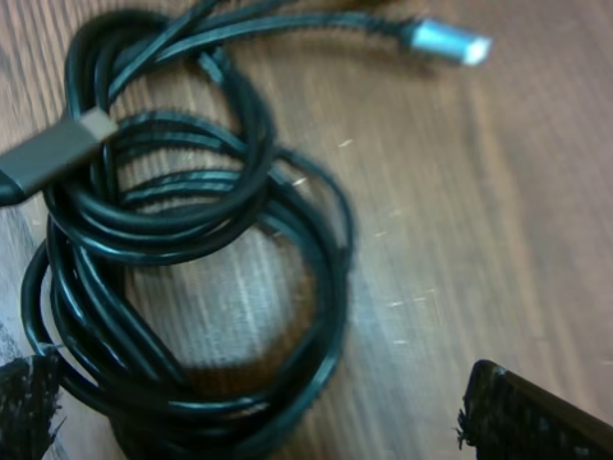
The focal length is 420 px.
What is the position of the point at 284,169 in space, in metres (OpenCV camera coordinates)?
(-0.008, -0.021, 0.144)

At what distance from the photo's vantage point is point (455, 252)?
0.520 feet

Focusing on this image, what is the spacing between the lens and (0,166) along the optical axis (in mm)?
86

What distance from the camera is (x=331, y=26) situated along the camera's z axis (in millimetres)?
149

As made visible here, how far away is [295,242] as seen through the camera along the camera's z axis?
13.9cm

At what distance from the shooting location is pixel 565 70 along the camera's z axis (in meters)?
0.186

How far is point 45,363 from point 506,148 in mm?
172

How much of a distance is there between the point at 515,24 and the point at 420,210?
9.5 centimetres

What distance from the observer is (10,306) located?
0.114 metres

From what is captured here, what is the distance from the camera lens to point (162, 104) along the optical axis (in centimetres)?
13.5

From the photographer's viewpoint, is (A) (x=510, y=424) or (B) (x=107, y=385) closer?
(A) (x=510, y=424)

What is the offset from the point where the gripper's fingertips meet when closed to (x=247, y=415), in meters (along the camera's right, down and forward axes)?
(-0.008, 0.020, 0.025)

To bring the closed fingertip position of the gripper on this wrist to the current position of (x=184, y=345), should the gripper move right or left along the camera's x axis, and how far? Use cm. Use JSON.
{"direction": "left", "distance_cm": 2.9}

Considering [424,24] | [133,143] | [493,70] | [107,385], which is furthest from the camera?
[493,70]

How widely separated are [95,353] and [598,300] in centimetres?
18.4

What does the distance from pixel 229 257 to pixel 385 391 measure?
70 millimetres

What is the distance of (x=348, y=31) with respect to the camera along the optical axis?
0.521 feet

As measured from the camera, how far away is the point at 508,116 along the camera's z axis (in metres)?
0.174

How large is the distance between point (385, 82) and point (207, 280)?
9.9 cm

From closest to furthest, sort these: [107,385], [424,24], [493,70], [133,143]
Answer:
1. [107,385]
2. [133,143]
3. [424,24]
4. [493,70]

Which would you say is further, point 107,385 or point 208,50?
point 208,50

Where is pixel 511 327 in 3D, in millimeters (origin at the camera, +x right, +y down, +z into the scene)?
(75, 36, 161)

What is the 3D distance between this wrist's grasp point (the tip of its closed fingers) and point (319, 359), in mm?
36

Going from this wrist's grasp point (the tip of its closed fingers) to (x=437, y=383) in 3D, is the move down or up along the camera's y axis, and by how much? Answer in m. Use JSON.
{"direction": "down", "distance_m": 0.019}

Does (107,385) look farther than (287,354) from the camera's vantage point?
No

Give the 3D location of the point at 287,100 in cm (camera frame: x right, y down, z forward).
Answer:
(-0.7, -4.6, 14.8)

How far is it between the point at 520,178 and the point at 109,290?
156 millimetres
